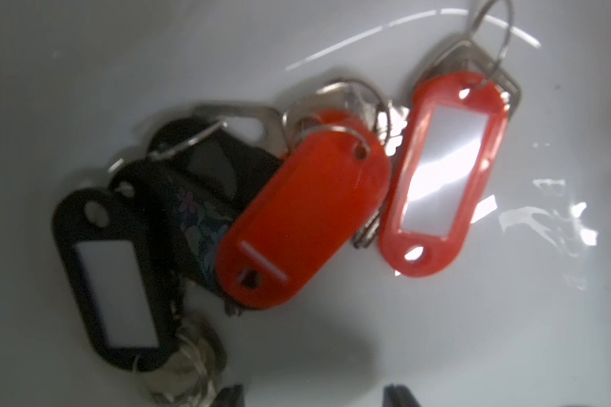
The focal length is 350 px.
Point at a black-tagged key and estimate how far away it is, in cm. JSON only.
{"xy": [118, 266], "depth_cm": 9.3}
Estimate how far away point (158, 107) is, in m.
0.084
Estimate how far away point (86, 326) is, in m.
0.098
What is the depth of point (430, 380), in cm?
10.8
